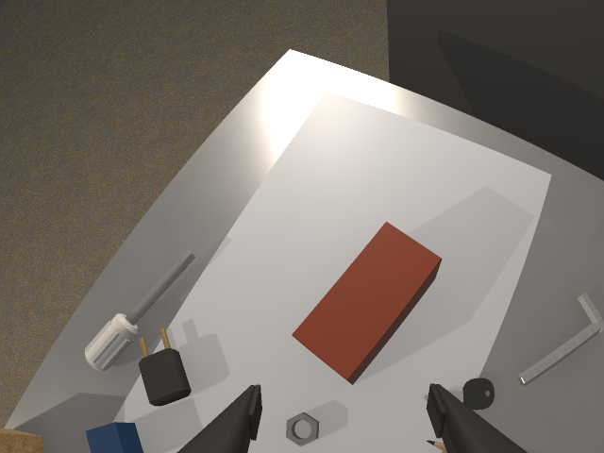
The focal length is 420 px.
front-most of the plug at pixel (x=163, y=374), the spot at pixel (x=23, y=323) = the plug at pixel (x=163, y=374)
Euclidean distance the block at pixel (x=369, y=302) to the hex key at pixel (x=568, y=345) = 14.1 cm
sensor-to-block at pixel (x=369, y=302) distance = 23.5 cm
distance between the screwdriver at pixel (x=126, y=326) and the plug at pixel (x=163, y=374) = 4.8 cm
